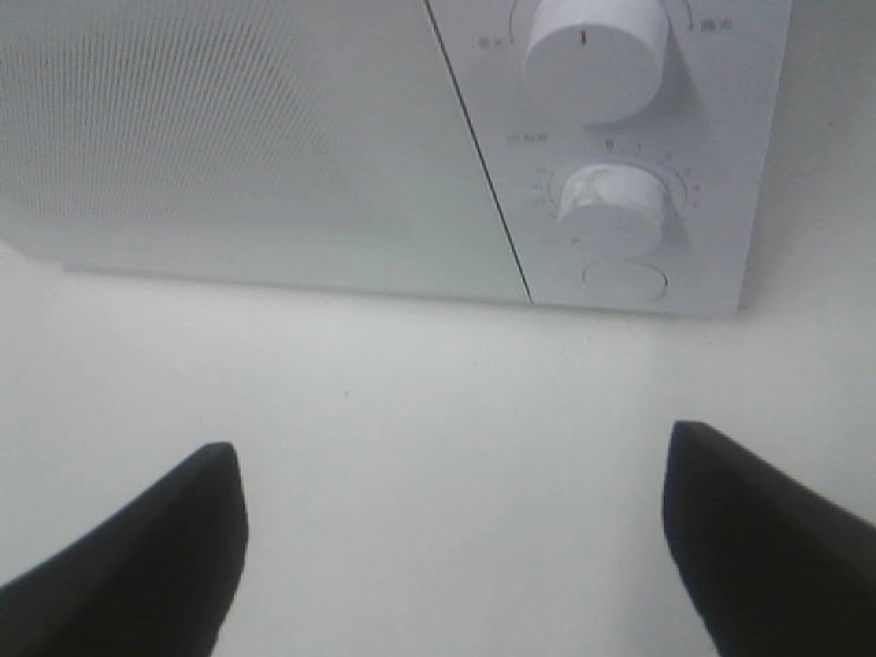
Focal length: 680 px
Please find the distance between the oval button located at (627, 279) and the gripper's fingertips. -> Approximately 18.8 cm.
